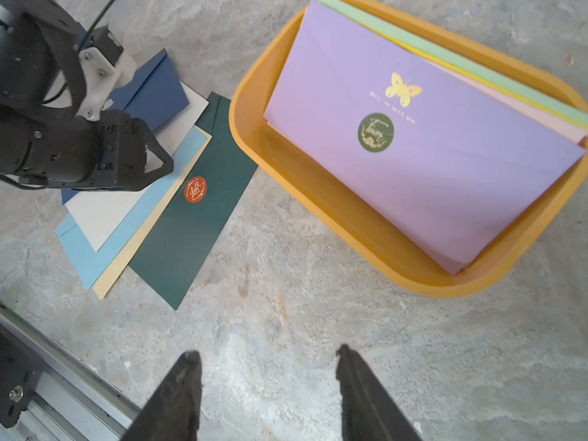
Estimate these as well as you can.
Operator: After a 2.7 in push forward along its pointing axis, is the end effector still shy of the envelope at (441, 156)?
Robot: yes
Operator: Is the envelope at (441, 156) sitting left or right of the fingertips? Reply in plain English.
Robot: Aligning the TCP with the envelope at (441, 156) requires a shift to the right.
